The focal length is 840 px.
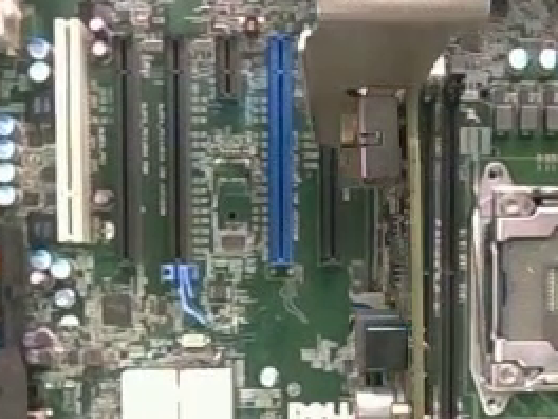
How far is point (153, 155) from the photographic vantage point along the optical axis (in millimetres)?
345

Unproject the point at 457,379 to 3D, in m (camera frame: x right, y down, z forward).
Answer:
(0.073, 0.069, 0.332)

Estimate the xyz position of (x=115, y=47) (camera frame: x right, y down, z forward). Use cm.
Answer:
(-6.4, -6.2, 34.3)

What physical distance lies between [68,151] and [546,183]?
191 mm

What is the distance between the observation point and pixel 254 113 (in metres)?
0.35

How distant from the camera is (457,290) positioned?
1.103 feet

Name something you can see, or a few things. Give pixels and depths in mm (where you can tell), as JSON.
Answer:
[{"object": "motherboard", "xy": [184, 233], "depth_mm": 337}, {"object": "gpu", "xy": [373, 41]}]

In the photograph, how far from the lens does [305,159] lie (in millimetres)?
344

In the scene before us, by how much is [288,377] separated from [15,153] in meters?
0.14

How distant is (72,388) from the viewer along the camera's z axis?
1.109 feet

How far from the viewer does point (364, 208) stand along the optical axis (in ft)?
1.12

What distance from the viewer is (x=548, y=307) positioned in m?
0.33

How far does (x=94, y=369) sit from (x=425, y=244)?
0.474 feet

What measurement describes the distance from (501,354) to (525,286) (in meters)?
0.03

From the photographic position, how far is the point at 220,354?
1.104 feet
